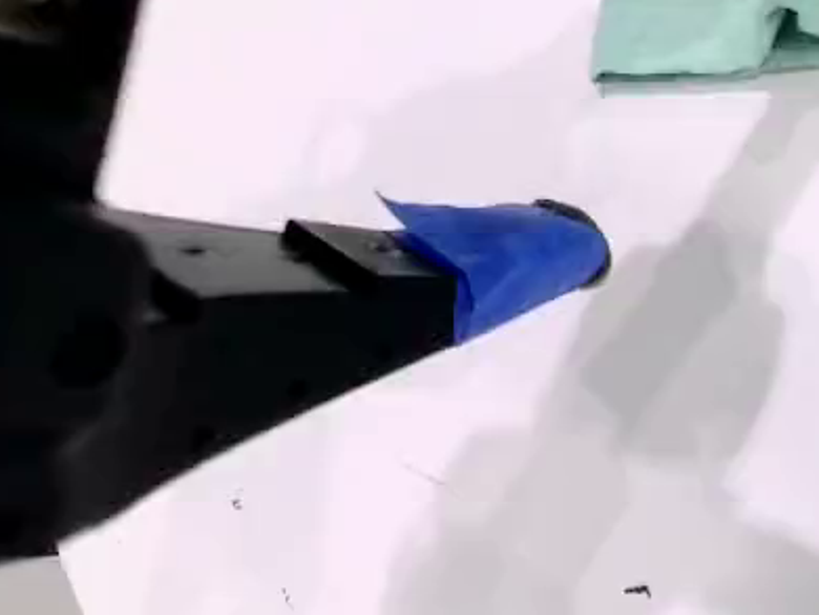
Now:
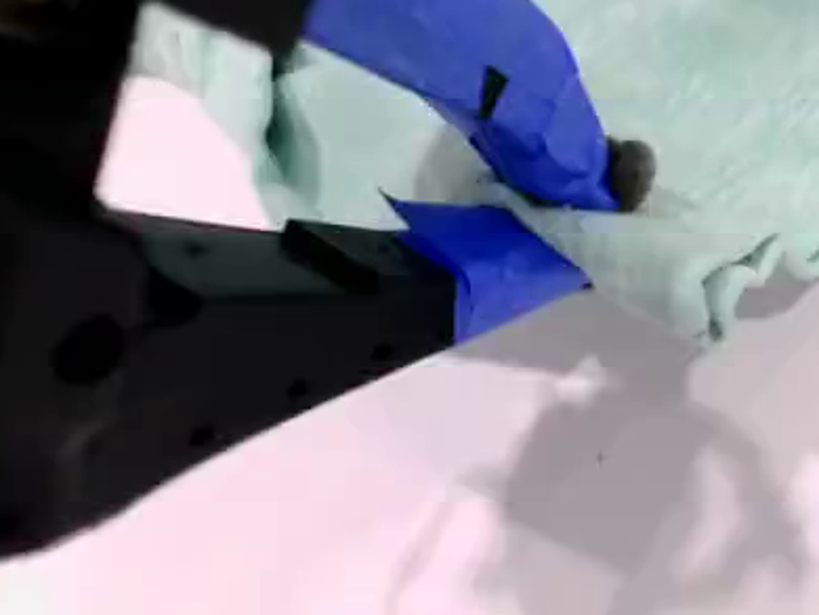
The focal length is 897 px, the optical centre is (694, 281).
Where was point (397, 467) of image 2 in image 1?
out of view
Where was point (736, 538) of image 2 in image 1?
out of view
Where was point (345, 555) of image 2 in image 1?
out of view
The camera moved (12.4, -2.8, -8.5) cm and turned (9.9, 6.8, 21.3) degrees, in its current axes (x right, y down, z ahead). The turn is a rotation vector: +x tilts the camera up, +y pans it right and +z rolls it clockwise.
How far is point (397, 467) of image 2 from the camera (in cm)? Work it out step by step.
Match in image 1: out of view, so can't triangulate
Depth ≈ 19.6 cm
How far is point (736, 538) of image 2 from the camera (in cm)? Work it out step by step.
Match in image 1: out of view, so can't triangulate
Depth ≈ 14.8 cm
